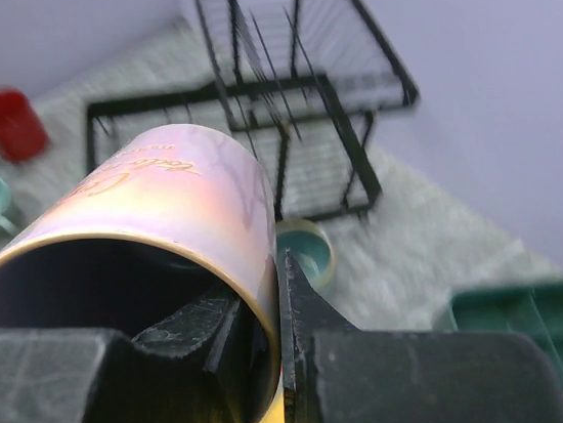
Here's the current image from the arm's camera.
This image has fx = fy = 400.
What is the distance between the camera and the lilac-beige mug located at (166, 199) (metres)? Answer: Approximately 0.109 m.
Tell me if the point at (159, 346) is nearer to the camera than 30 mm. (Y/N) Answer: N
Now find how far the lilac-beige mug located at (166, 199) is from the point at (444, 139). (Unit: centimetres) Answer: It's about 57.3 cm.
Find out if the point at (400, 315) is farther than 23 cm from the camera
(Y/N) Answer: Y
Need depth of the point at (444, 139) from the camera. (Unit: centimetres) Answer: Its depth is about 60.1 cm.
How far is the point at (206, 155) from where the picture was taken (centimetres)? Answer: 14.6 cm from the camera.
